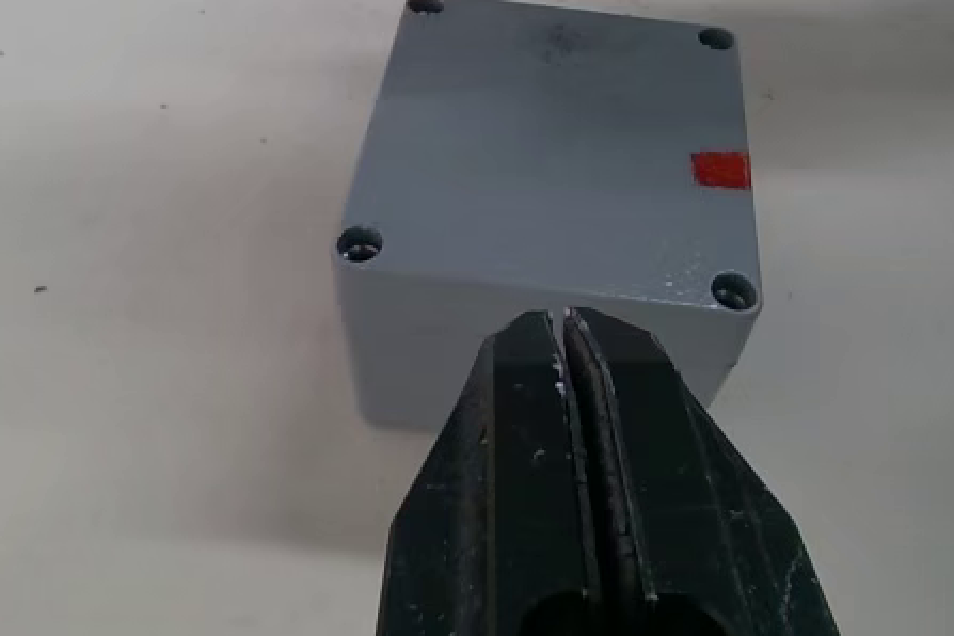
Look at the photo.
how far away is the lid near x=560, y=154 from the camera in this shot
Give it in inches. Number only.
6.0
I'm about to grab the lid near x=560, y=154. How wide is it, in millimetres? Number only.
69
